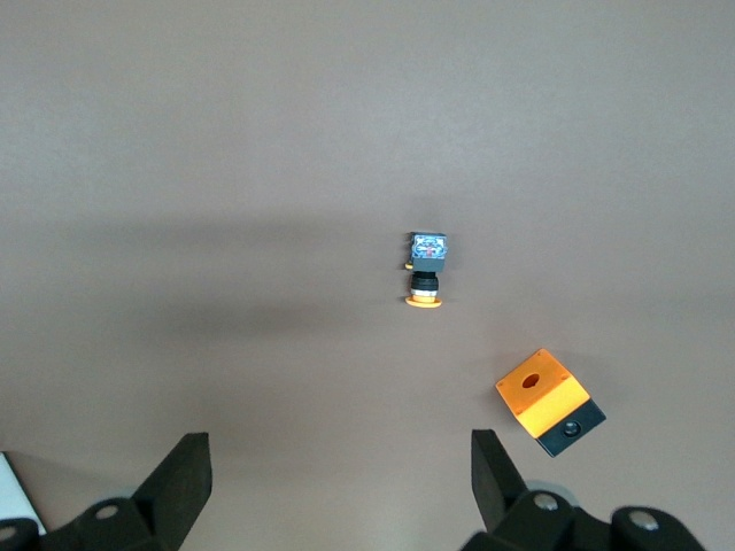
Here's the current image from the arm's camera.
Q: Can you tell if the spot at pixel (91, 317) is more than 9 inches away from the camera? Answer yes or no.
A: Yes.
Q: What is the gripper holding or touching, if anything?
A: Nothing
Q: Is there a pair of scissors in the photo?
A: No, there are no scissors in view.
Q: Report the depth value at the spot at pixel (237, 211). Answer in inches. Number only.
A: 18.4
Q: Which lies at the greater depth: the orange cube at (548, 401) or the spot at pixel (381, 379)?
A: spot at pixel (381, 379)
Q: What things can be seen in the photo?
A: Two black gripper fingers, an orange and black block, a small black, white and yellow part with a blue patterned face, and the edge of a pale object
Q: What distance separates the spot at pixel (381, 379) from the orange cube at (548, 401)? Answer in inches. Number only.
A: 7.1
